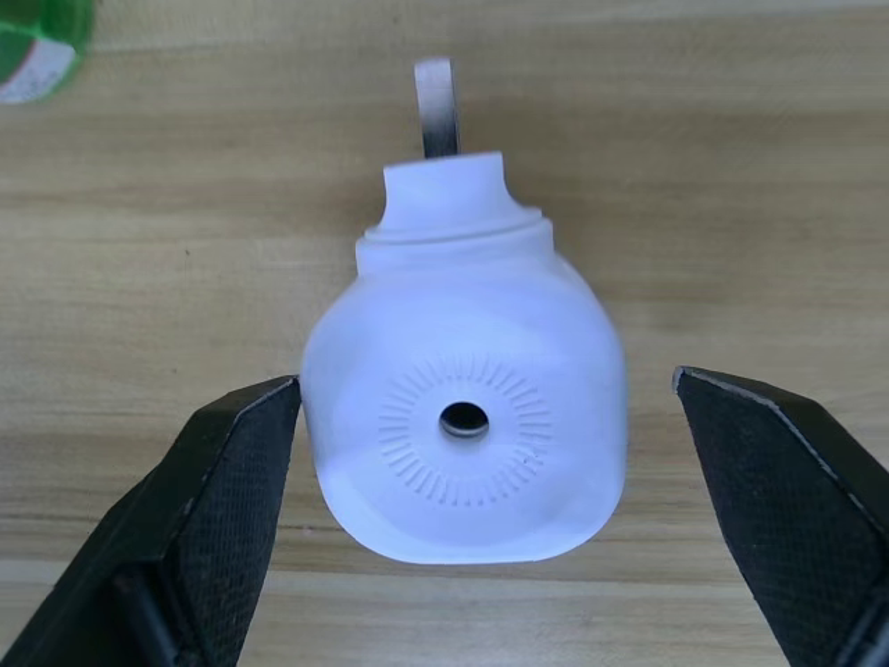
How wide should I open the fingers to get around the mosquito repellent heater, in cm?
4.7 centimetres

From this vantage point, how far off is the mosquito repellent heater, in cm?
9.6 centimetres

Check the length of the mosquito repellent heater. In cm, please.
7.1 centimetres

